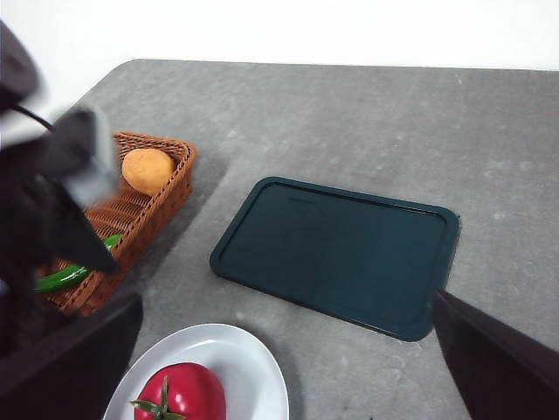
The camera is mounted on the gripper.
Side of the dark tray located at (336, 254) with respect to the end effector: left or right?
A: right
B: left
A: right
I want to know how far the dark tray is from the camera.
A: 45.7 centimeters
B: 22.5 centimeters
A: 45.7 centimeters
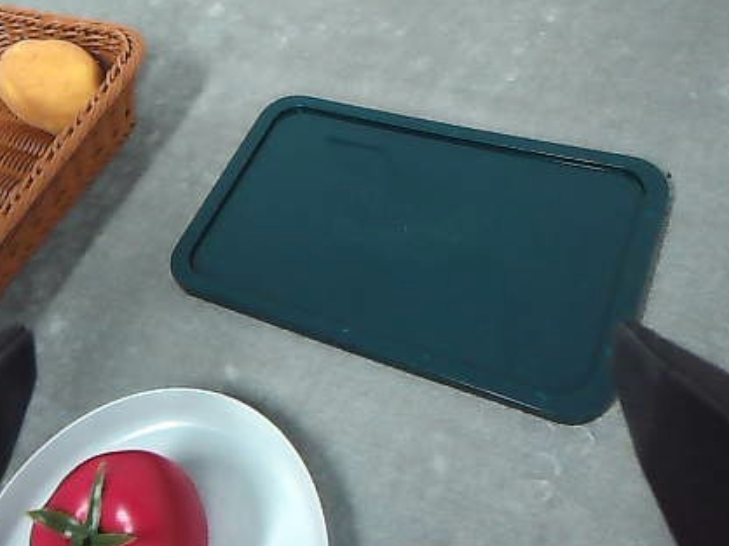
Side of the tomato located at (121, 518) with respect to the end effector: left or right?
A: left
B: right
A: left
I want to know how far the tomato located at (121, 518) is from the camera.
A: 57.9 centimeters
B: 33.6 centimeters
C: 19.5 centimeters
B: 33.6 centimeters
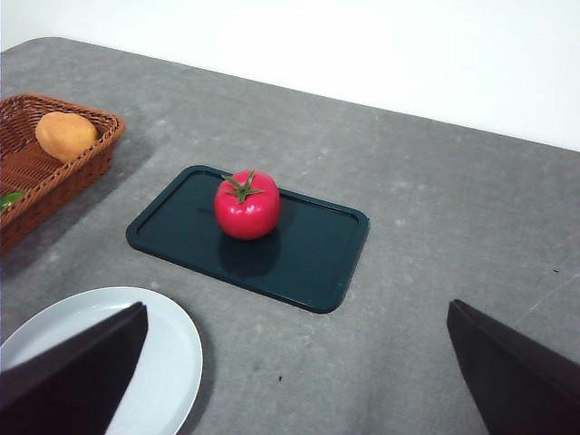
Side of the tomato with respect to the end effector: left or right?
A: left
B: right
A: left
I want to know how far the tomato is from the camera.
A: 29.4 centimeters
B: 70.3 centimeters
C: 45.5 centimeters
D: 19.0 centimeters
C: 45.5 centimeters
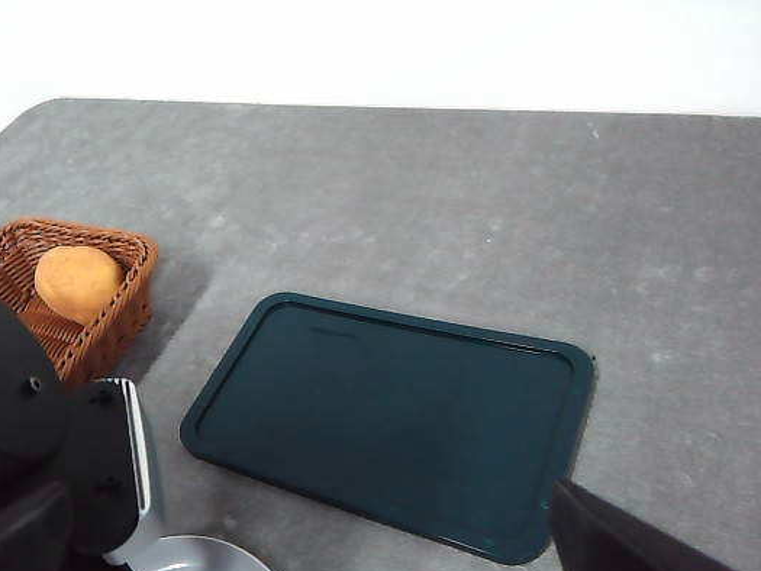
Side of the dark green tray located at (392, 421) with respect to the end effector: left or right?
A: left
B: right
B: right
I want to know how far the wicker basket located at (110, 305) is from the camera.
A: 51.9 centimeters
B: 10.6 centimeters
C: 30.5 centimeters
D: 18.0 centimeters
A: 51.9 centimeters
